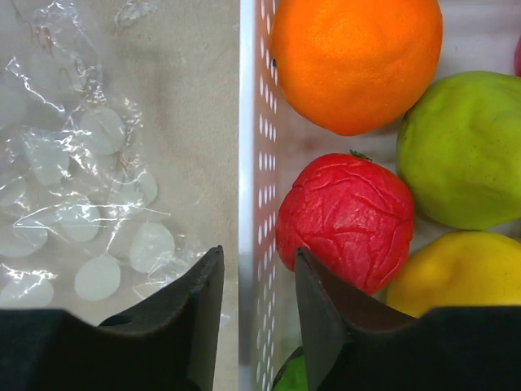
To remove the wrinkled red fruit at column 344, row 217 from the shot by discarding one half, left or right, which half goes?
right

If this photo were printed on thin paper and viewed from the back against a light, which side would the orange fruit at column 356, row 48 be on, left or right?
left

